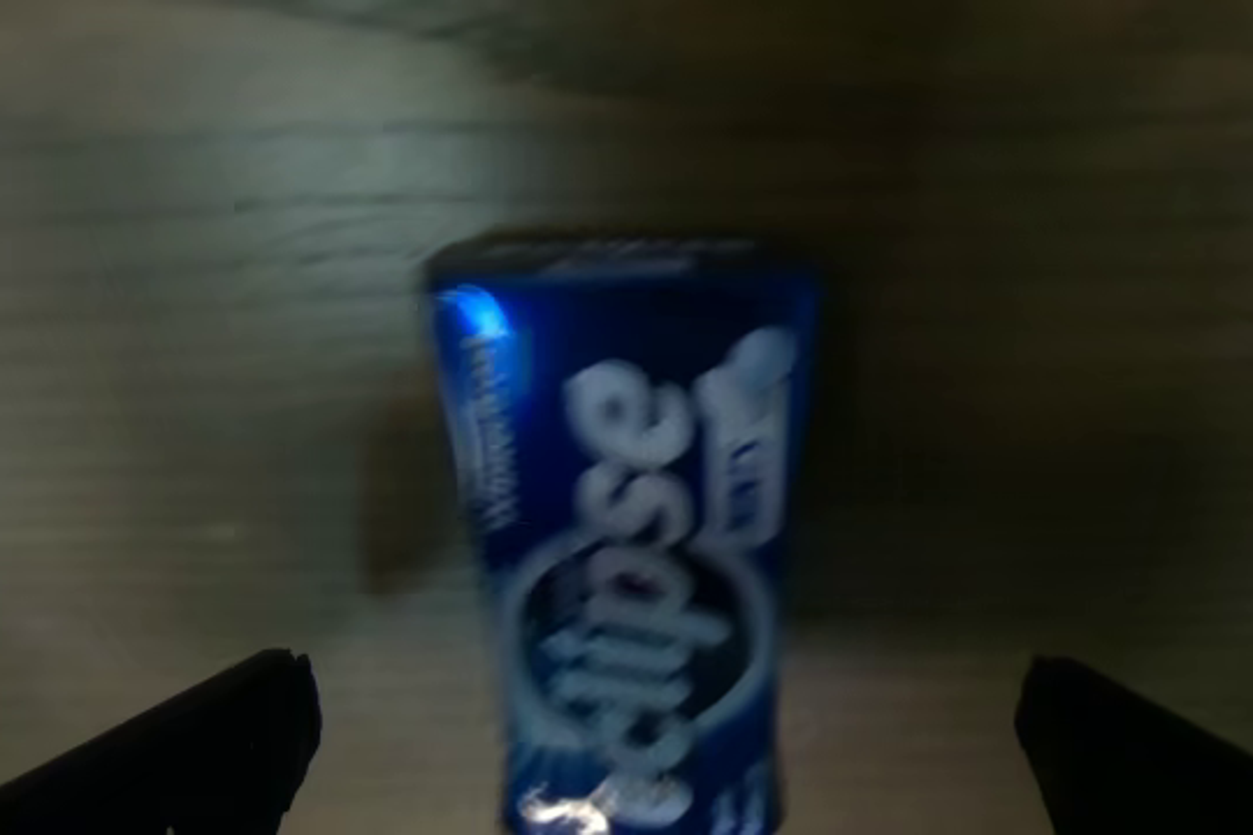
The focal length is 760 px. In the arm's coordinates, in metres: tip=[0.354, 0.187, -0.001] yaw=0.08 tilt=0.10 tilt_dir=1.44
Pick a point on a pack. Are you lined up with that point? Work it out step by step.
Pack: pixel (629, 534)
Where the gripper would land: (678, 658)
Offset right in the image ≈ -0.005 m
Offset up in the image ≈ 0.025 m
Image right, in the arm's axes = (cos(yaw), sin(yaw)) = (cos(0.08), sin(0.08)) = (0.997, 0.080)
Image up, in the arm's axes = (-sin(yaw), cos(yaw)) = (-0.080, 0.997)
Move = offset right * image right + offset up * image up = -0.005 * (0.997, 0.080) + 0.025 * (-0.080, 0.997) = (-0.007, 0.025) m
New position = tip + move = (0.354, 0.187) + (-0.007, 0.025) = (0.347, 0.212) m
Length of the move = sqrt((-0.007)^2 + 0.025^2) = 0.026 m
Lined up (within 0.02 m)? 0.026 >= 0.02, so no
